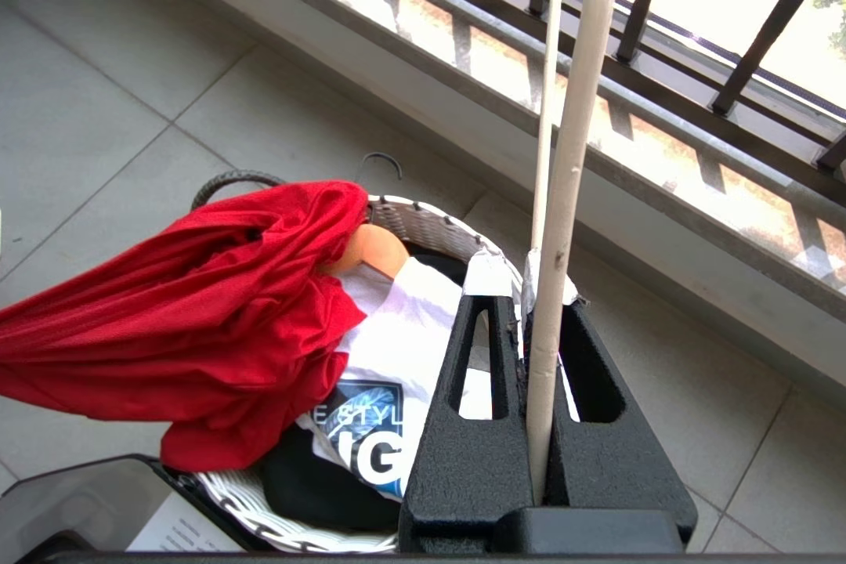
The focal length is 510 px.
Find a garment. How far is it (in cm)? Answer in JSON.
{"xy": [186, 338], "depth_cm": 41.7}
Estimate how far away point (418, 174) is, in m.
0.943
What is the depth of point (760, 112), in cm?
57.5
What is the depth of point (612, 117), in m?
0.642
